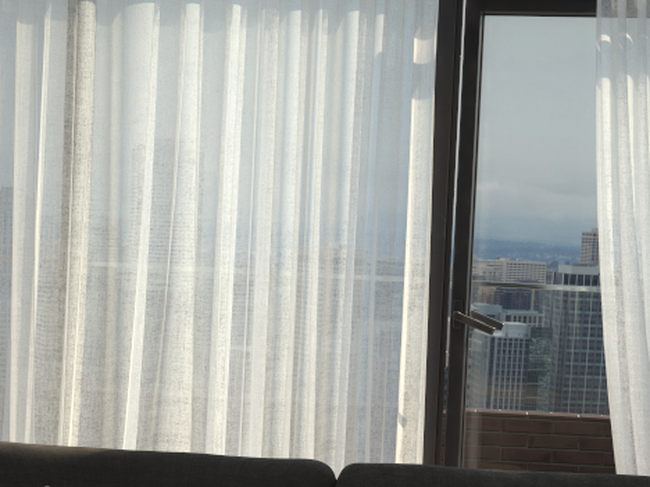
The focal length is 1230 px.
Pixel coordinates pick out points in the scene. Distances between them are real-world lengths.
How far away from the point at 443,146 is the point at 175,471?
192 centimetres

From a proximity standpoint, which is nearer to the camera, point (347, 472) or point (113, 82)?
point (347, 472)

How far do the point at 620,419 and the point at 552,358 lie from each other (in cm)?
67

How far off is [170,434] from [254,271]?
0.61 meters

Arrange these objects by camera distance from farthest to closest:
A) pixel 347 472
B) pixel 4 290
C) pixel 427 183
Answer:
pixel 4 290 > pixel 427 183 > pixel 347 472

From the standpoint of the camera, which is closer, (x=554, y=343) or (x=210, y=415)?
(x=210, y=415)

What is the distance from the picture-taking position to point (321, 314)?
3758 millimetres

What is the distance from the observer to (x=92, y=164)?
3.83 metres

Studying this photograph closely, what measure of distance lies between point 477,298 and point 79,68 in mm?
1488

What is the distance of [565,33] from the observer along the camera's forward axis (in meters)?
4.07

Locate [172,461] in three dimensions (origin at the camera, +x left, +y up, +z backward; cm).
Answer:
(28, -40, -231)

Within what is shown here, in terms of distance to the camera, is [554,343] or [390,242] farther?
[554,343]

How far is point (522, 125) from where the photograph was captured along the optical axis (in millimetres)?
4122

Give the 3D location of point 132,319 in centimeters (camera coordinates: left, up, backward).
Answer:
(60, -24, -395)

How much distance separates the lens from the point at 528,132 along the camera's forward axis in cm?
411

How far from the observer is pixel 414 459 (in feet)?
12.2

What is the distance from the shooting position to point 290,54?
12.7 feet

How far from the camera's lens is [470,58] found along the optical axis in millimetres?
4124

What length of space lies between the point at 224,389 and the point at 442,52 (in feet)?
4.14

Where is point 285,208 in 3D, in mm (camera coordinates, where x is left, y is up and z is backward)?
(121, 108, -3890)

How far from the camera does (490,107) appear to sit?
415 centimetres

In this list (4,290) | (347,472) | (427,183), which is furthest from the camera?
(4,290)

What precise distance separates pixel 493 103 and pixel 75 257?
4.78ft
